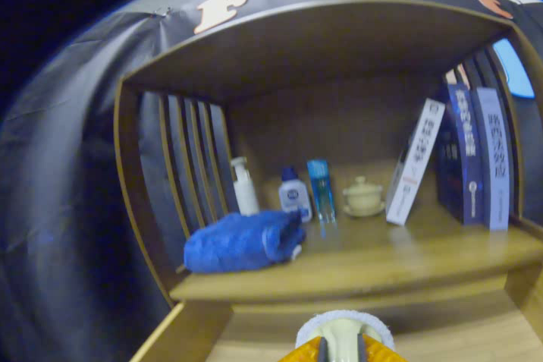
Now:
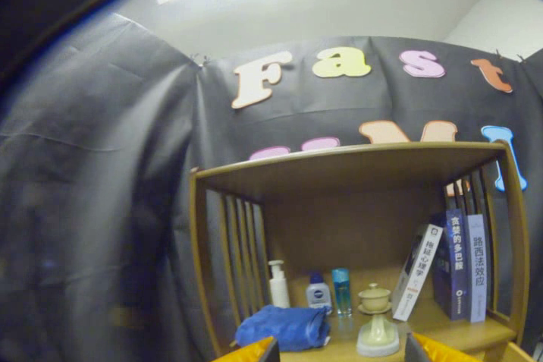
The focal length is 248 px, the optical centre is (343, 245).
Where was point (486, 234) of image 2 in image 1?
[504, 115]
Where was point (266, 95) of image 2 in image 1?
[230, 15]
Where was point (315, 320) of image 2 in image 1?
[275, 223]
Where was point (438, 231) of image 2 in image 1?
[440, 107]
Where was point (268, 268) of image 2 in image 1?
[232, 171]
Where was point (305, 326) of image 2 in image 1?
[261, 231]
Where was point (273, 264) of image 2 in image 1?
[235, 164]
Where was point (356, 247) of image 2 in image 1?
[339, 141]
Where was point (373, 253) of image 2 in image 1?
[360, 148]
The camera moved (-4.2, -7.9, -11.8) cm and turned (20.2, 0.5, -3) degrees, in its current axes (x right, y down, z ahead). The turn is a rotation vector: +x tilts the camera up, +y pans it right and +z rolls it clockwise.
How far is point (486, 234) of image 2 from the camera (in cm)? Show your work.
Same point in image 1: (504, 115)
Lens distortion: too large to triangulate
Depth by eye ≈ 45.2 cm
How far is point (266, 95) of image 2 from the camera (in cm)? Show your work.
Same point in image 1: (230, 15)
Lens distortion: too large to triangulate
Depth by eye ≈ 74.4 cm
